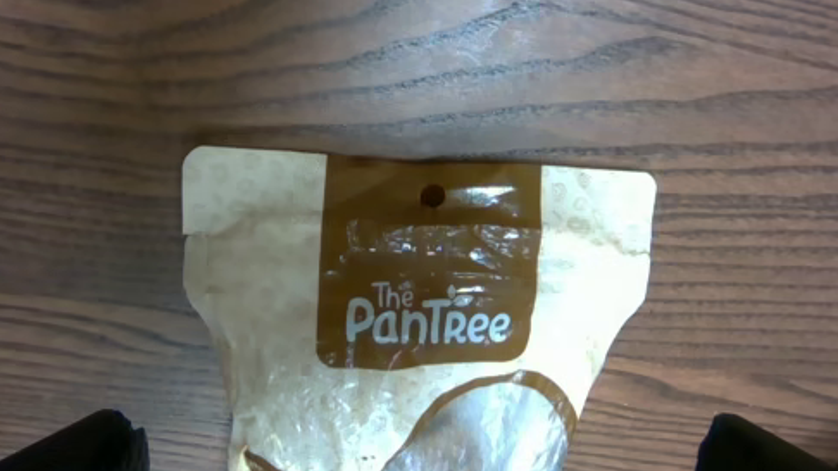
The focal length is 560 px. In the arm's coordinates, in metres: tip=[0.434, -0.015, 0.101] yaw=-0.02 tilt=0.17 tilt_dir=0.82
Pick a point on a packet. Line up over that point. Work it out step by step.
Packet: at (414, 290)
Spot straight below the gripper: (371, 271)
Gap right in the picture ~ 0.013 m
Gap up in the picture ~ -0.006 m
Picture right, in the arm's axes = (cos(yaw), sin(yaw)) = (cos(-0.02), sin(-0.02)) = (1.000, -0.020)
Picture up, in the arm's axes = (-sin(yaw), cos(yaw)) = (0.020, 1.000)
Move = gap right * picture right + gap up * picture up = 0.013 * (1.000, -0.020) + (-0.006) * (0.020, 1.000) = (0.013, -0.006) m
Goal = tip + move = (0.434, -0.015) + (0.013, -0.006) = (0.447, -0.021) m
Distance to move = sqrt(0.013**2 + (-0.006)**2) = 0.014 m
Lined up already (within 0.02 m)? 0.014 < 0.02, so yes
